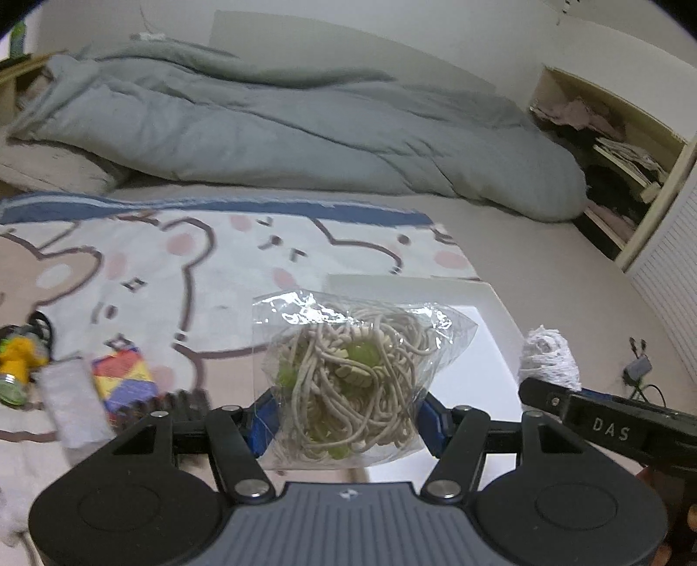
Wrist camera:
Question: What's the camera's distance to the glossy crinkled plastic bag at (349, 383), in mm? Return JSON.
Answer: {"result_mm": 128}

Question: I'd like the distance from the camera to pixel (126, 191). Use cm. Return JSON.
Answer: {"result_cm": 54.1}

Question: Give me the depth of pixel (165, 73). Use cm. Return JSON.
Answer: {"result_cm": 51.9}

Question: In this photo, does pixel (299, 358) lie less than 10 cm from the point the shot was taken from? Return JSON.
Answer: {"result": false}

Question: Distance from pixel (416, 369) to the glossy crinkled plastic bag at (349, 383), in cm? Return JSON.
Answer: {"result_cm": 3.0}

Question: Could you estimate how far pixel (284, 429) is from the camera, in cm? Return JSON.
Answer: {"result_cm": 12.4}

